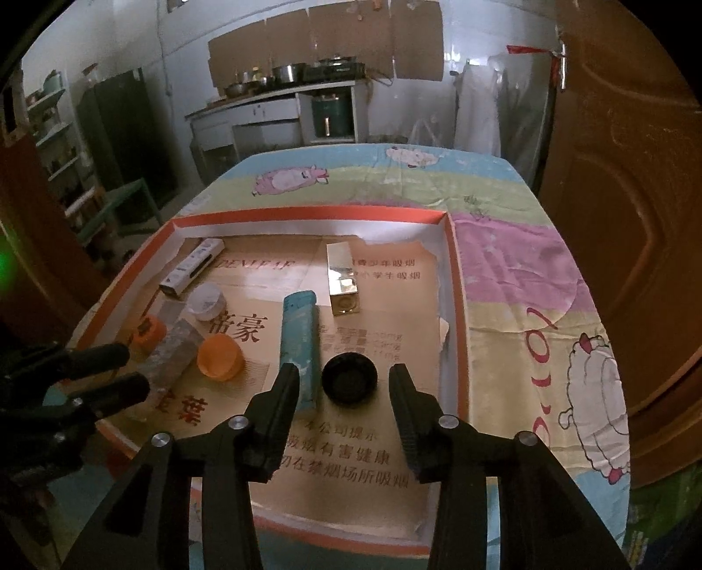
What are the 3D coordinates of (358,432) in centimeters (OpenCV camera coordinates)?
(0.6, 7.1, 13.2)

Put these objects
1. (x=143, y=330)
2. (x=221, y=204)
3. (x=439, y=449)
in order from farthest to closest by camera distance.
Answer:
1. (x=221, y=204)
2. (x=143, y=330)
3. (x=439, y=449)

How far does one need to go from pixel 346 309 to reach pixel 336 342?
2.4 cm

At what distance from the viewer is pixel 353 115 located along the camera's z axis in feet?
4.14

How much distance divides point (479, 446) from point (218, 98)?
2.20 metres

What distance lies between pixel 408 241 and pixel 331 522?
21.4 cm

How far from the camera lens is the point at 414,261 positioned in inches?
8.25

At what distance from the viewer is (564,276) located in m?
0.19

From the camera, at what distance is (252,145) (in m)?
1.65

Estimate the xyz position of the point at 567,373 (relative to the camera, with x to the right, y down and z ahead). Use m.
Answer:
(0.153, 0.050, 0.135)

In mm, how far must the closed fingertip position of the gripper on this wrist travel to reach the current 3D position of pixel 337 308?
59

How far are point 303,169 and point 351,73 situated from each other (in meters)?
1.21

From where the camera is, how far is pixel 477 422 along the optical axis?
128 millimetres

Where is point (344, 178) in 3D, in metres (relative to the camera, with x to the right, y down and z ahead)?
(-0.002, -0.169, 0.348)

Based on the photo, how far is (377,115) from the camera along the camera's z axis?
1575mm

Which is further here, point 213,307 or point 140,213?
point 140,213

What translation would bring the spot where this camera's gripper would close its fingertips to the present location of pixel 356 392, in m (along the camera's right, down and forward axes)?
(0.004, 0.012, 0.009)

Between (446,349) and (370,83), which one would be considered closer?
(446,349)

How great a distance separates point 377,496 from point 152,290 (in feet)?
0.88

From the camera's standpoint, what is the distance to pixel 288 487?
4.52 inches

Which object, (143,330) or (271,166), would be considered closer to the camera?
(143,330)

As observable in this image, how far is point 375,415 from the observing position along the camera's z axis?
138 millimetres

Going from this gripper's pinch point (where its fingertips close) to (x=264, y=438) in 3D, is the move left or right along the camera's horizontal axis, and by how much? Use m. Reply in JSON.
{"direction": "left", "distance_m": 0.027}

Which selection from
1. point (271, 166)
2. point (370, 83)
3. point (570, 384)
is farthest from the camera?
point (370, 83)

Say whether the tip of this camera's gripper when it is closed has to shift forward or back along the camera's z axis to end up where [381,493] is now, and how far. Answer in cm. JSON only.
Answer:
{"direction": "back", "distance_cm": 2.0}

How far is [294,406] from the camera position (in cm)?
10.1

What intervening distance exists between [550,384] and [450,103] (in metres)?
1.98
